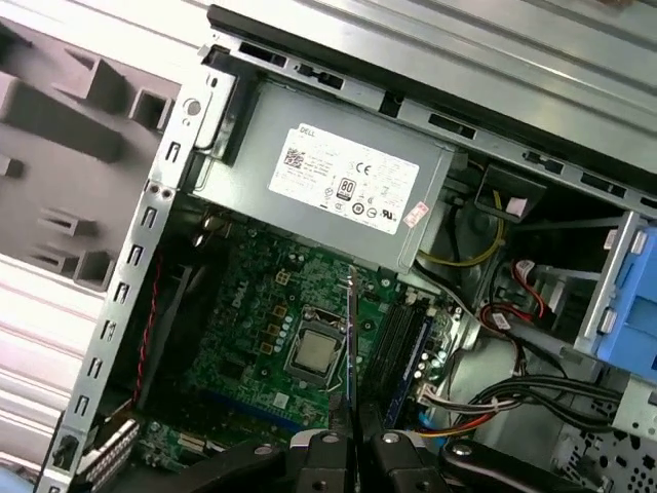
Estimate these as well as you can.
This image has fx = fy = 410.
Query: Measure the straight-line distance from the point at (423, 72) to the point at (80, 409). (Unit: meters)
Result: 0.263 meters
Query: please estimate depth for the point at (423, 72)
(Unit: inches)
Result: 8.7 inches
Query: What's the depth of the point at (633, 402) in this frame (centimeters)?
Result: 23.3 centimeters
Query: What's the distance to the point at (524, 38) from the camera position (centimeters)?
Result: 39.0 centimeters
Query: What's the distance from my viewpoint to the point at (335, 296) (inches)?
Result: 14.9 inches
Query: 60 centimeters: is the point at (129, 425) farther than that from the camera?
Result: No
